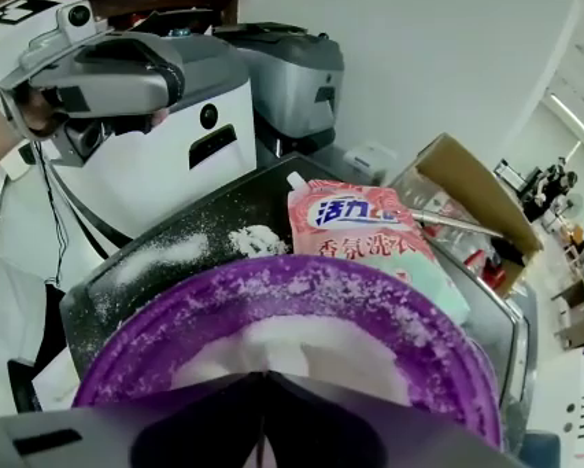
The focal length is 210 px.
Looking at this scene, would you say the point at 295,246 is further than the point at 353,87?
No

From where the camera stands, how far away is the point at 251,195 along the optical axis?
0.356 m

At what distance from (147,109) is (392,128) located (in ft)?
3.873

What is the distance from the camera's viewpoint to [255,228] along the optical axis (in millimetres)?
307

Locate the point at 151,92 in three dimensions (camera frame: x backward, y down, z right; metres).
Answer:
(-0.091, -0.082, -0.074)

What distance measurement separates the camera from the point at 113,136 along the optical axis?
0.261m

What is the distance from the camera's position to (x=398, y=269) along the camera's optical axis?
0.211 meters

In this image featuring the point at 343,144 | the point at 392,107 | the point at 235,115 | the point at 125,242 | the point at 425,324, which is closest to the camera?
the point at 425,324

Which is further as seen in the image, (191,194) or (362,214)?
(191,194)

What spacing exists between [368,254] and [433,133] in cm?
106.5

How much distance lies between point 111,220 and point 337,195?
482 mm

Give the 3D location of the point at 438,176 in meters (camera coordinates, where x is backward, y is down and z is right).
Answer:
(-0.716, -0.229, 0.546)

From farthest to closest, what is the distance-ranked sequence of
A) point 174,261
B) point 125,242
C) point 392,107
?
point 392,107 > point 125,242 > point 174,261

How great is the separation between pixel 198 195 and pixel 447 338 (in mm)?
512

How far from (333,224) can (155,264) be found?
241 mm

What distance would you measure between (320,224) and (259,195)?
138 millimetres

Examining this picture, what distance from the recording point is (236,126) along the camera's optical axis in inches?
19.63

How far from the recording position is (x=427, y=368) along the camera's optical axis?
8.4 centimetres

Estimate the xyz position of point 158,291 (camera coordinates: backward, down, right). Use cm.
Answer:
(-21.9, 6.8, -16.6)

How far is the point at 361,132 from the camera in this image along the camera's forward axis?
1.088m

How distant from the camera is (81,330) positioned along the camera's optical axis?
0.161 metres

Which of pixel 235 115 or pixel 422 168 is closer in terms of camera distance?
pixel 235 115

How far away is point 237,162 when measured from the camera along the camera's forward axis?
1.850 ft
